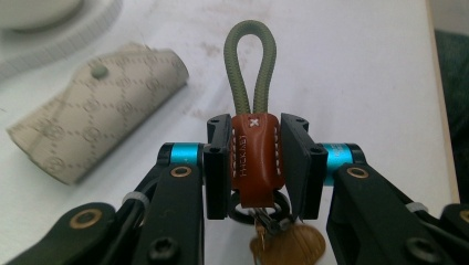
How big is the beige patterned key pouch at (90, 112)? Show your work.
Actual size: about 10.2 cm
Edge pixels: (34, 163), (159, 50)
Apparent size = sqrt((159 - 34)^2 + (163 - 50)^2) = 169 px
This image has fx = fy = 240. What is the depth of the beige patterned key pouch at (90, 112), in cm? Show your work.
Distance = focal length * actual size / apparent size = 240 * 10.2 / 169 = 14.5 cm
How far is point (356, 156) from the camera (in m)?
0.083
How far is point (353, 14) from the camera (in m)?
0.226
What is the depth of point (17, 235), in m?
0.137
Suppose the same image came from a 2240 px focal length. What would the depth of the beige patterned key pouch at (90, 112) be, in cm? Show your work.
Distance = focal length * actual size / apparent size = 2240 * 10.2 / 169 = 135.2 cm
